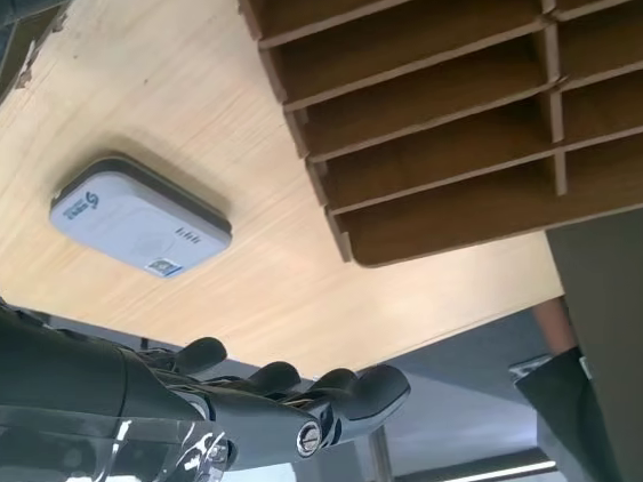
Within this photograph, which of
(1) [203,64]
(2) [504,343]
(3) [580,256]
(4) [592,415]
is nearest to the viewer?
(1) [203,64]

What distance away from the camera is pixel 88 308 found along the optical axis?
51.3cm

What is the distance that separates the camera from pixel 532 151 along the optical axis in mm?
216

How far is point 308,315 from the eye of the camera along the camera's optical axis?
1.997 ft

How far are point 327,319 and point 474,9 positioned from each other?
0.470 meters

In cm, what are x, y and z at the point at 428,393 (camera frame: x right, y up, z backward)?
(81.9, -117.9, -381.9)

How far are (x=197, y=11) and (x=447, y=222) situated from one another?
179mm

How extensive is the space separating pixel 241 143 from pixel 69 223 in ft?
0.472

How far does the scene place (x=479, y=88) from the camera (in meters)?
0.208

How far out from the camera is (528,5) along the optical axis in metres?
0.191

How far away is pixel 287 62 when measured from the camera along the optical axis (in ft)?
0.687

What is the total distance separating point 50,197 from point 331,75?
0.910ft

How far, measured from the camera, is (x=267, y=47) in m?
0.190

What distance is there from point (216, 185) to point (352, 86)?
8.50 inches

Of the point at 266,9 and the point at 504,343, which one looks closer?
the point at 266,9

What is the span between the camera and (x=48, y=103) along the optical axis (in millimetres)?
304

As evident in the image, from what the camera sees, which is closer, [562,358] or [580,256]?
[580,256]

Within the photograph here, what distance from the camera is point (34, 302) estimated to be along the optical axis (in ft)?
1.598

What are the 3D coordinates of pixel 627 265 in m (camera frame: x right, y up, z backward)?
(0.214, -0.018, -0.360)

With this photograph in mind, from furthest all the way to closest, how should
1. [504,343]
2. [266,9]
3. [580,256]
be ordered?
[504,343], [580,256], [266,9]

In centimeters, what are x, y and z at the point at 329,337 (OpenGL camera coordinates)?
(0.9, -13.3, -67.5)

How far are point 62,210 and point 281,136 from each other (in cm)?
17.1

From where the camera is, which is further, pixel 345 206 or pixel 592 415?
pixel 592 415
